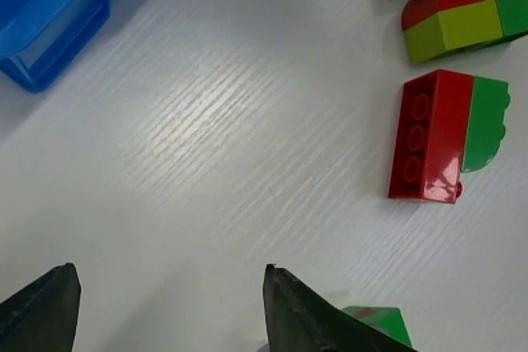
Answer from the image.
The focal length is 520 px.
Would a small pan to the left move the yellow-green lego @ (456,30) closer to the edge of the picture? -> yes
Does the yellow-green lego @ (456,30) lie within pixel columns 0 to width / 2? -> no
